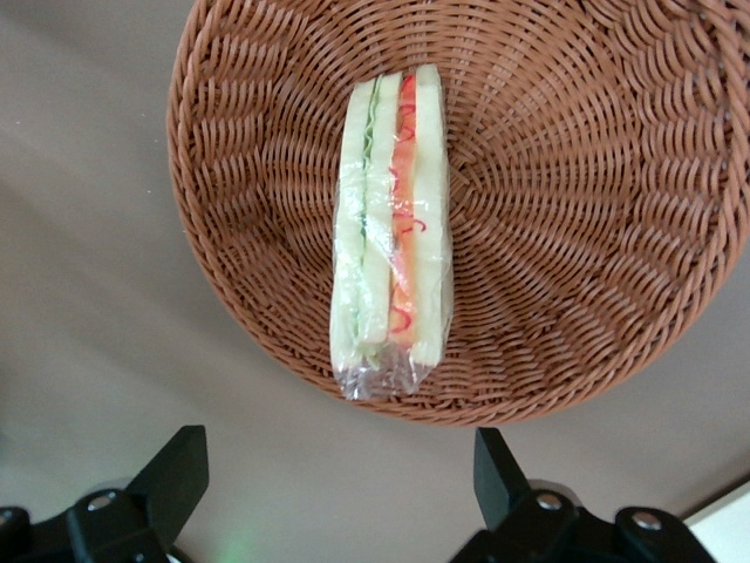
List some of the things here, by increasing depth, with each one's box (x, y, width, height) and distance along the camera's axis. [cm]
- wrapped sandwich: [329, 65, 123, 335], 19.2 cm
- brown wicker basket: [168, 0, 582, 425], 24.1 cm

